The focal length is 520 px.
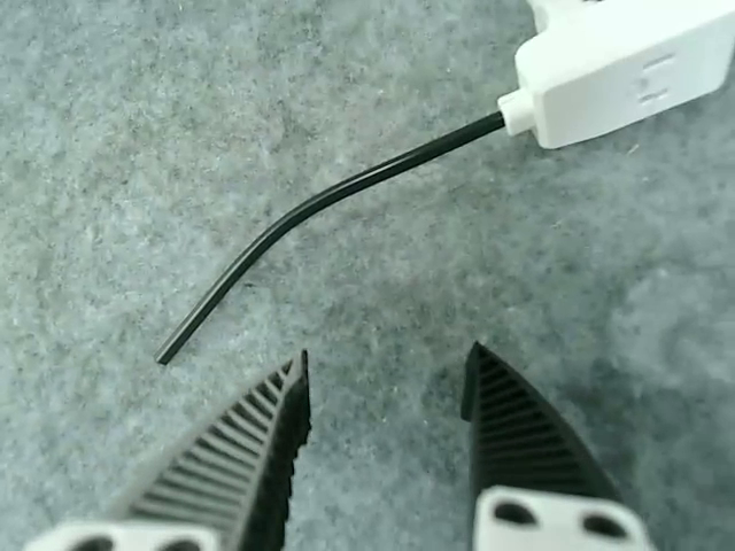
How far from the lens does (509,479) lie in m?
0.084

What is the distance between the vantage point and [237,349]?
0.163 m

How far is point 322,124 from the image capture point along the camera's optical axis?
0.173 meters

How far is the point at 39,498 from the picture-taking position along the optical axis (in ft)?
0.559

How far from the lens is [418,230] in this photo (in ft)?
0.512

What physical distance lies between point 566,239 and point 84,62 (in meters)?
0.198

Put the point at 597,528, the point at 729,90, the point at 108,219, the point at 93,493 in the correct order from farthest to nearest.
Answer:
1. the point at 108,219
2. the point at 93,493
3. the point at 729,90
4. the point at 597,528

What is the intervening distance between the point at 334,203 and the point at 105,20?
13.6 centimetres

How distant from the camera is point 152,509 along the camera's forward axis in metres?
0.079

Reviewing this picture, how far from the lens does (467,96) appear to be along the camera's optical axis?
16.2 centimetres

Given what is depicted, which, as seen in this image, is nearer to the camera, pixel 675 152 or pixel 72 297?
pixel 675 152

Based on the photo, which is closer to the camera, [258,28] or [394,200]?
[394,200]

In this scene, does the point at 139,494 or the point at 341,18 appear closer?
the point at 139,494

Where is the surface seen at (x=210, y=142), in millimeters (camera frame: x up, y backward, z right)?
(48, -184, -55)

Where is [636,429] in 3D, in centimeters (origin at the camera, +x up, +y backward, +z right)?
(-3.8, -13.0, 6.8)

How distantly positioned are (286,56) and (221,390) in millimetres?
117

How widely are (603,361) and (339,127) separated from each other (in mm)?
107

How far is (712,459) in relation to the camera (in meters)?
0.124

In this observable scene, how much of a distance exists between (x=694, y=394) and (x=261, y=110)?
0.156 m

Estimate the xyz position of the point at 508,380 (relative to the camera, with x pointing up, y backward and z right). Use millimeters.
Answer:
(-23, -113, 31)

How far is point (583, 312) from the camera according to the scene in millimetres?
139

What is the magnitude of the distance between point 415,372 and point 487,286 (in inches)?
1.25

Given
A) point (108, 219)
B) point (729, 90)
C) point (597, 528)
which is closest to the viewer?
point (597, 528)
